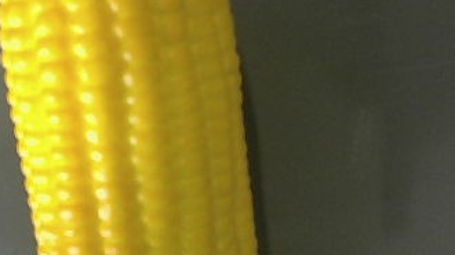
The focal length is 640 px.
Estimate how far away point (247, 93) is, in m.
0.169
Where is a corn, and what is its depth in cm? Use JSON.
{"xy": [120, 59], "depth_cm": 11.9}
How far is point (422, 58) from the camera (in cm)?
16.9
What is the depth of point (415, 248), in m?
0.178
